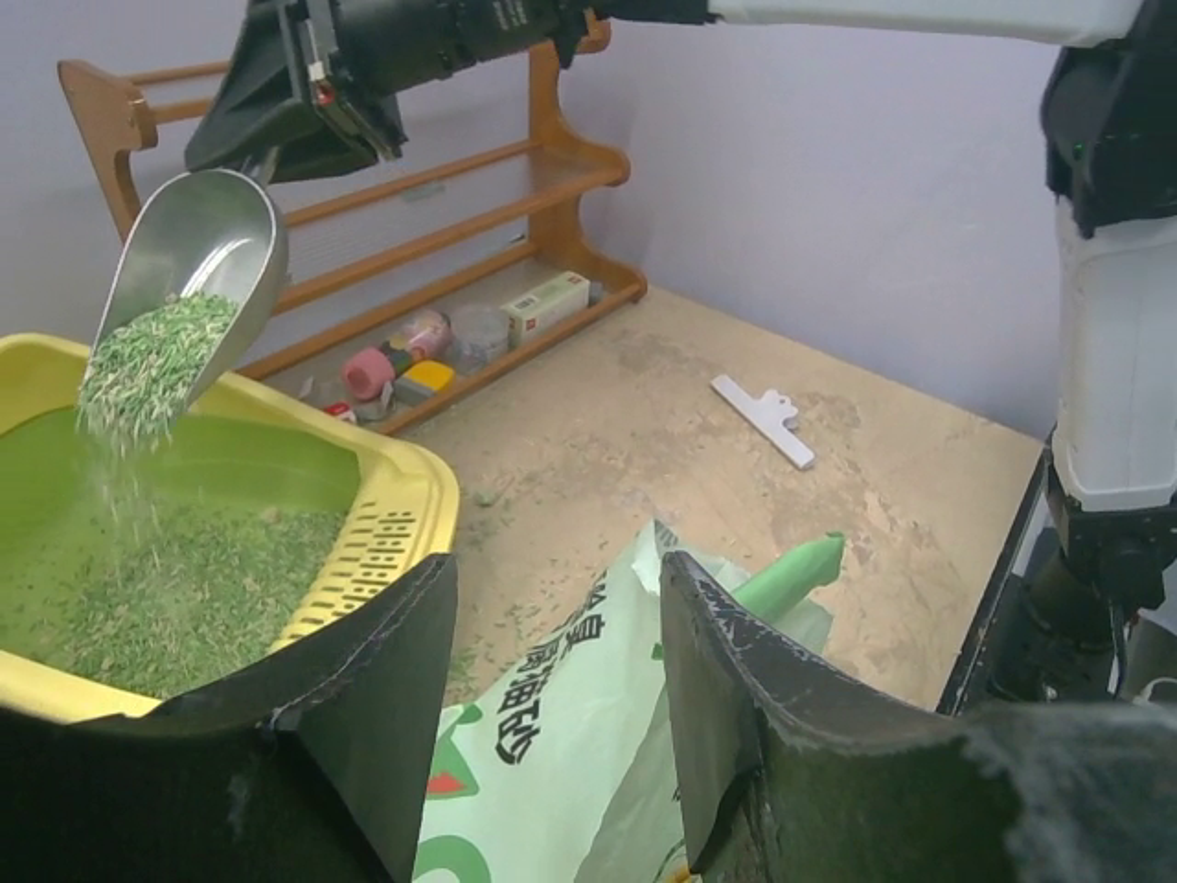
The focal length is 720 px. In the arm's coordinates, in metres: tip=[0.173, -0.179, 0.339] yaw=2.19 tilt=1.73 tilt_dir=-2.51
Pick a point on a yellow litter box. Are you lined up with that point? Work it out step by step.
Yellow litter box: at (401, 514)
Spot straight below the gripper: (547, 853)
Gap right in the picture ≈ -0.108 m
Gap up in the picture ≈ 0.245 m
Picture right, in the arm's axes = (cos(yaw), sin(yaw)) = (cos(2.19), sin(2.19)) = (-0.580, 0.814)
Picture up, in the arm's axes = (-sin(yaw), cos(yaw)) = (-0.814, -0.580)
Move = gap right × picture right + gap up × picture up = -0.108 × (-0.580, 0.814) + 0.245 × (-0.814, -0.580) = (-0.137, -0.230) m
Target = tip + move = (0.173, -0.179) + (-0.137, -0.230) = (0.036, -0.409) m
Length of the move = √((-0.137)² + (-0.230)²) = 0.268 m
Lined up (within 0.02 m)? 0.268 ≥ 0.02, so no
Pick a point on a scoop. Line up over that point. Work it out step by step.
Scoop: at (210, 230)
Spot straight below the gripper: (547, 853)
Gap right in the picture ≈ -0.196 m
Gap up in the picture ≈ 0.270 m
Picture right, in the arm's axes = (cos(yaw), sin(yaw)) = (cos(2.19), sin(2.19)) = (-0.580, 0.814)
Picture up, in the arm's axes = (-sin(yaw), cos(yaw)) = (-0.814, -0.580)
Move = gap right × picture right + gap up × picture up = -0.196 × (-0.580, 0.814) + 0.270 × (-0.814, -0.580) = (-0.106, -0.316) m
Target = tip + move = (0.173, -0.179) + (-0.106, -0.316) = (0.067, -0.495) m
Length of the move = √((-0.106)² + (-0.316)²) = 0.333 m
Lined up before moving (within 0.02 m)? 0.333 ≥ 0.02, so no
